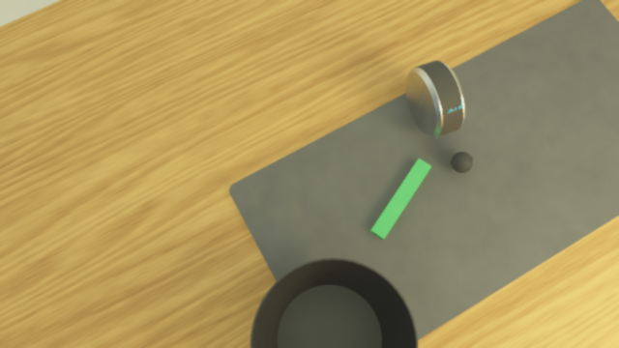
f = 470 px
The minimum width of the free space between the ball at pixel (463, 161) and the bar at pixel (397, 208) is 23 mm.
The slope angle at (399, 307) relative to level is 81°.
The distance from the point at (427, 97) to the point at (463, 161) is 89 mm.
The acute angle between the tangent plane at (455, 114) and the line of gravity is 38°.
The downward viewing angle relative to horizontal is 73°.
